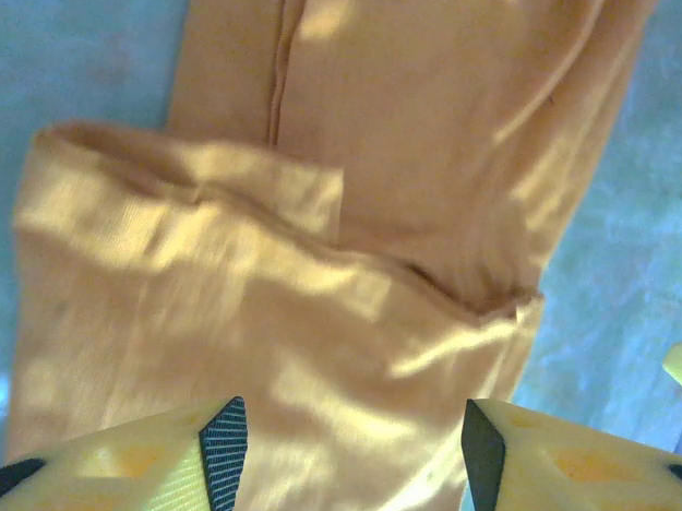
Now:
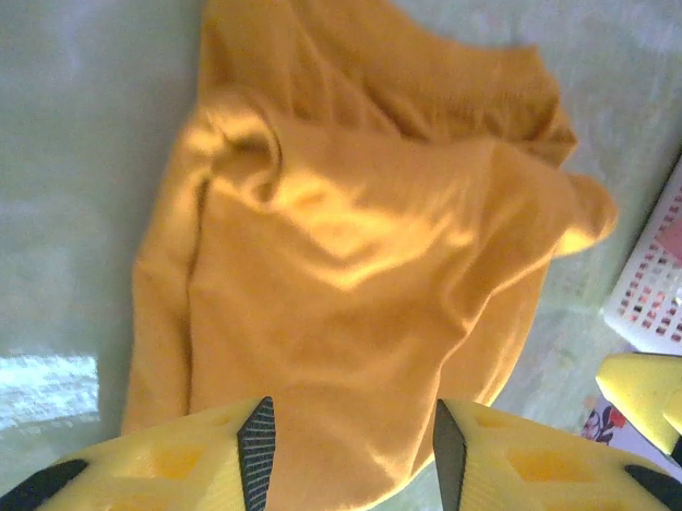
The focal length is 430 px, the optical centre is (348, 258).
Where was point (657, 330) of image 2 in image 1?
out of view
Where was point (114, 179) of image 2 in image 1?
out of view
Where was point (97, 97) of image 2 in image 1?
out of view
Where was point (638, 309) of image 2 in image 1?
out of view
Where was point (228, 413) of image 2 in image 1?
on the gripper
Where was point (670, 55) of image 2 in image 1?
out of view
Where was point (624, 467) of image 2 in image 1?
on the gripper
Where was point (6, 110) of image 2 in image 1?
out of view
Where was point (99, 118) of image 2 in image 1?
out of view
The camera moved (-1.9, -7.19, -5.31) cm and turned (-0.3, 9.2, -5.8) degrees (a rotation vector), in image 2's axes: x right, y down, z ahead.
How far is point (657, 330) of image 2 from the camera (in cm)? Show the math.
In image 1: out of view, so can't triangulate
Estimated depth ~ 41.8 cm
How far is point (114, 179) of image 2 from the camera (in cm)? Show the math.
In image 1: out of view, so can't triangulate
Estimated depth ~ 12.7 cm
